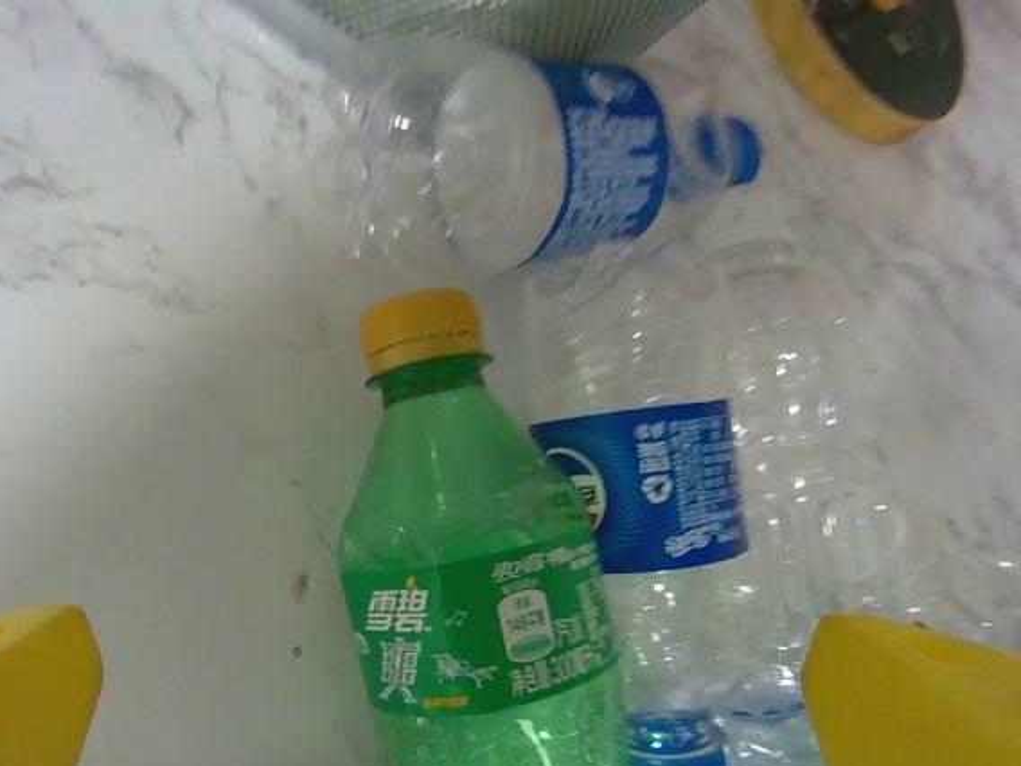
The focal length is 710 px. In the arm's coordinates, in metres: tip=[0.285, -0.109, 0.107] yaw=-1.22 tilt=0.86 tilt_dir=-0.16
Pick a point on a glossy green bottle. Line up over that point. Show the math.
Glossy green bottle: pixel (473, 612)
Going straight down, the gripper lands at: (263, 613)
Offset right in the picture ≈ 0.027 m
Offset up in the picture ≈ 0.002 m
Picture right, in the arm's axes = (cos(yaw), sin(yaw)) = (cos(-1.22), sin(-1.22)) = (0.344, -0.939)
Picture up, in the arm's axes = (-sin(yaw), cos(yaw)) = (0.939, 0.344)
Move = offset right * picture right + offset up * picture up = 0.027 * (0.344, -0.939) + 0.002 * (0.939, 0.344) = (0.011, -0.025) m
Goal = tip + move = (0.285, -0.109) + (0.011, -0.025) = (0.296, -0.134) m
Distance to move = sqrt(0.011^2 + (-0.025)^2) = 0.027 m
Lined up before moving (within 0.02 m)? 0.027 >= 0.02, so no
